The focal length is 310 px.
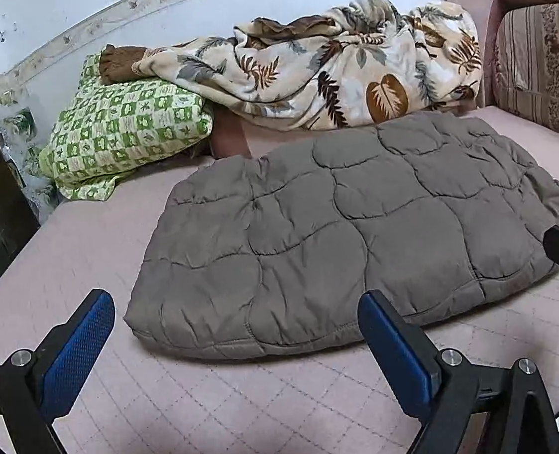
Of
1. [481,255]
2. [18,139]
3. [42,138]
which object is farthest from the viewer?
[42,138]

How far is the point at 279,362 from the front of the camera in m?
0.275

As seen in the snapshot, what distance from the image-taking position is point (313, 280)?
251 millimetres

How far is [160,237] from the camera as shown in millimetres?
350

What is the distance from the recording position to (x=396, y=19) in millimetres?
761

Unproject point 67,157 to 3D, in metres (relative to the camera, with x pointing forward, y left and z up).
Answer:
(0.668, 0.566, 0.182)

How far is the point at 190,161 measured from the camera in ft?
2.588

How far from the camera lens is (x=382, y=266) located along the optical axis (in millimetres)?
242

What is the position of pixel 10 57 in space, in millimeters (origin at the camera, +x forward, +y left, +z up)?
(752, 1093, 696)

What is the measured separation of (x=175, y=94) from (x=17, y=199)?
818mm

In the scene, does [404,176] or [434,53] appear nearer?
[404,176]

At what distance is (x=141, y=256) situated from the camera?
476 mm

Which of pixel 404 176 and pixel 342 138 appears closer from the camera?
pixel 404 176

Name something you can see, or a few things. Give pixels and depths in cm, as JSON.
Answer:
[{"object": "grey quilted puffer garment", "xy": [358, 231], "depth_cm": 27.3}, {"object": "pink quilted mattress", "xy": [218, 425], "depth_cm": 22.5}]

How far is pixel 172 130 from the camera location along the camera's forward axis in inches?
25.69

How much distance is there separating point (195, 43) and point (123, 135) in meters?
0.381

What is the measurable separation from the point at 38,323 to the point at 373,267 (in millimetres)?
477

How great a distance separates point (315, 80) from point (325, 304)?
62.9 cm
